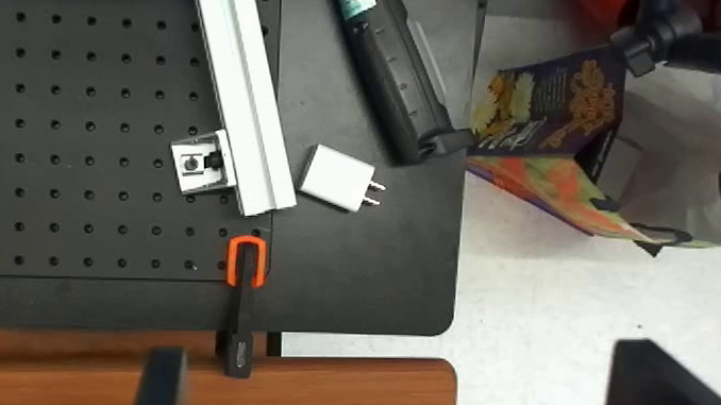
Query: Could you tell me whether the white charger @ (336, 176) would fit into a gap 7.6 centimetres wide?
Result: yes
Query: What distance separates the black perforated board @ (63, 131) from the camera? Spell it out.
Result: fifty-eight centimetres
Query: Estimate depth: the white charger @ (336, 176). Spell it out.
Result: fifty-nine centimetres
